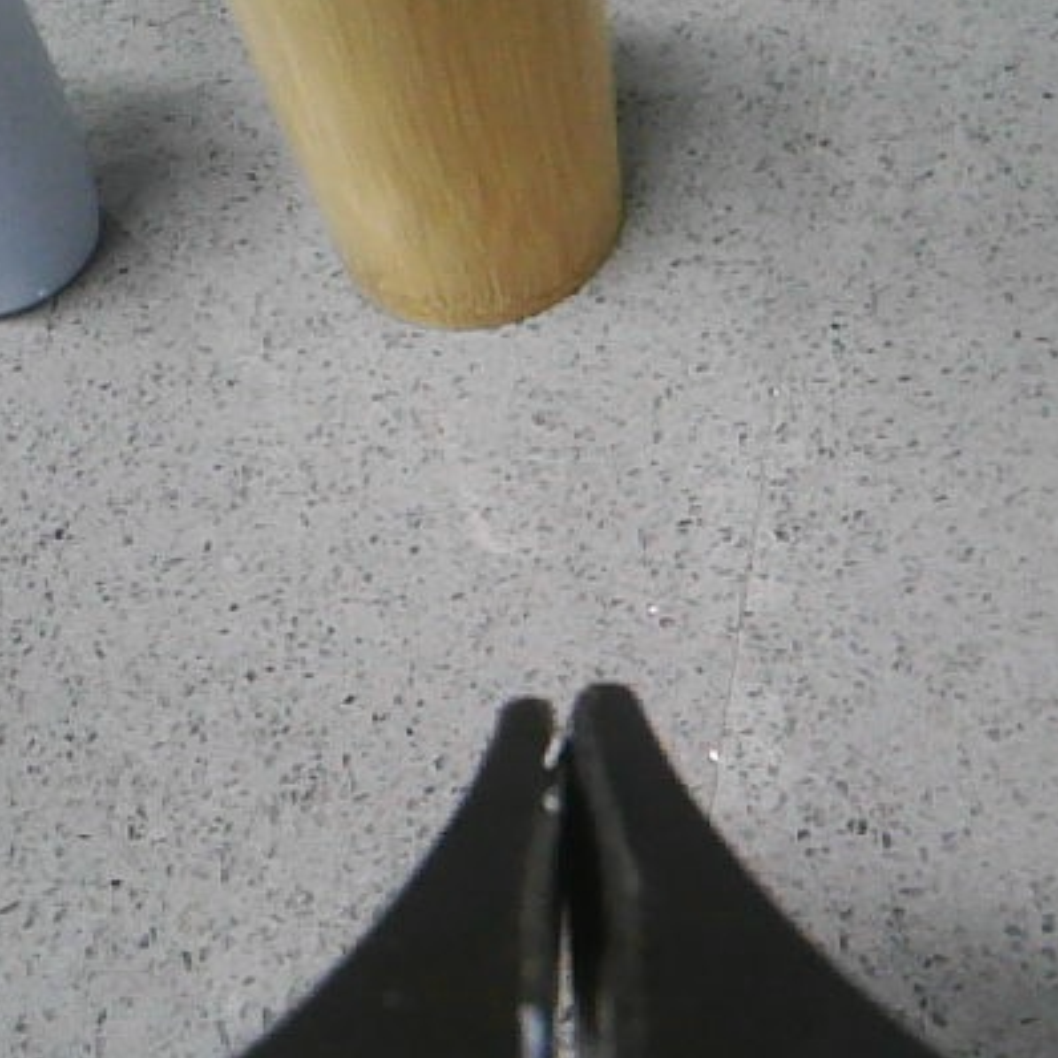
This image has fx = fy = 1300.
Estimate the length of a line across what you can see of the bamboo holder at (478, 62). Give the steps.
Real span ≈ 7.6 cm
Endpoints: (263, 82), (607, 51)
Span in pixels = √((607 - 263)² + (82 - 51)²) = 345 px
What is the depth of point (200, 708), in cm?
28.8
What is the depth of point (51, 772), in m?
0.28
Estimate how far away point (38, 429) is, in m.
0.33
